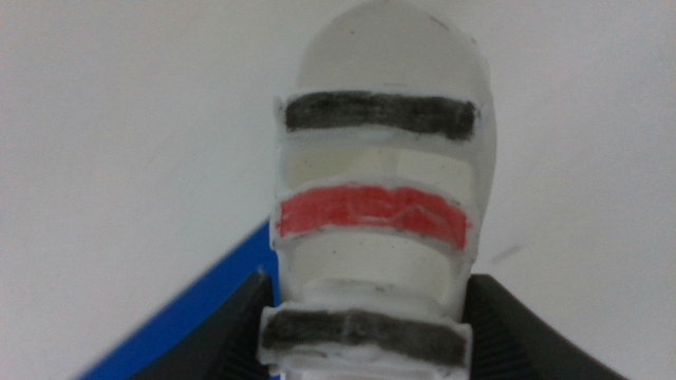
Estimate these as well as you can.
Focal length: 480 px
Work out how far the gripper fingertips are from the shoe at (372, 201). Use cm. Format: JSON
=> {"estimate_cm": 4.4}
